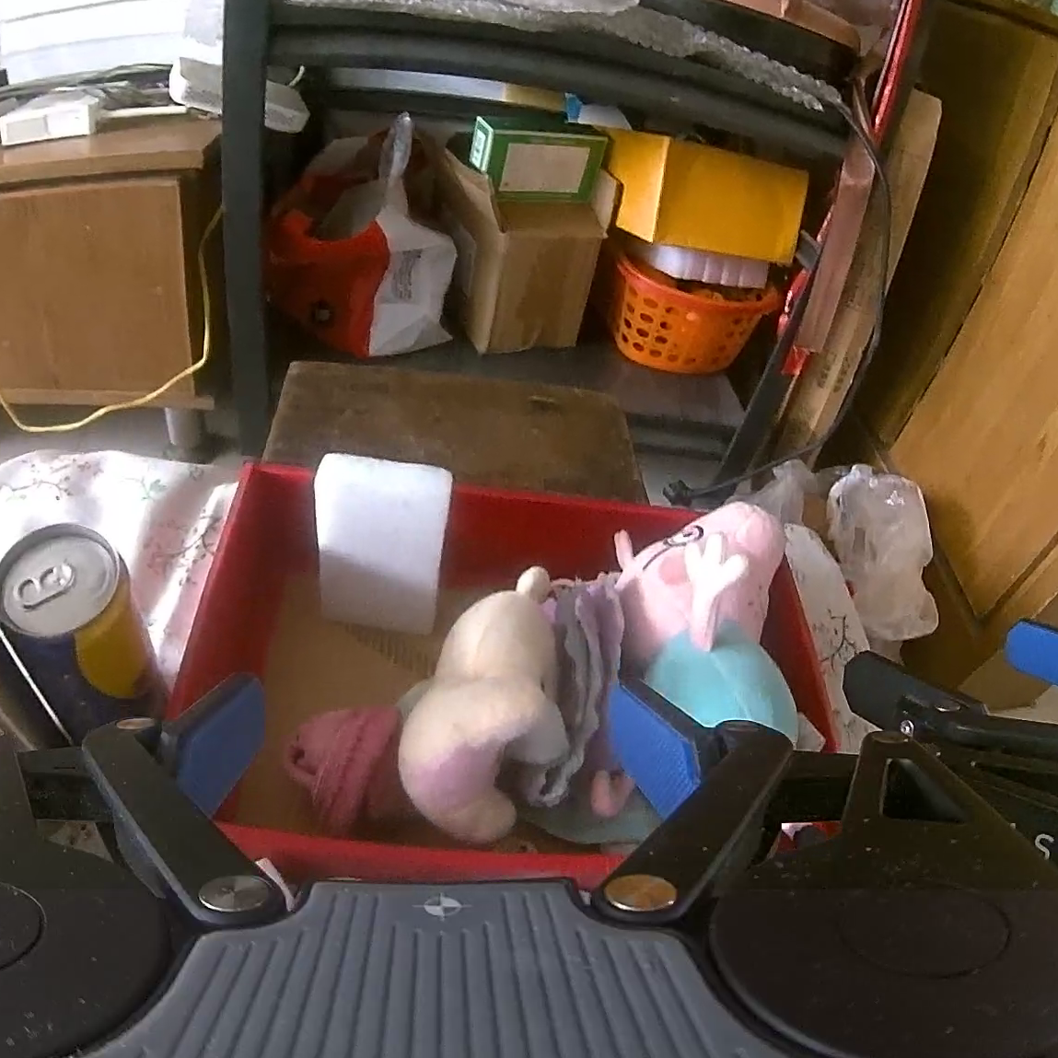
Input: Would turning the camera left reduce the error in centring the pink pig plush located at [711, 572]?
Output: no
Input: If a vertical line swept across the image from left to right, which would it hit last: the white foam block located at [378, 514] or the pink pig plush?
Output: the pink pig plush
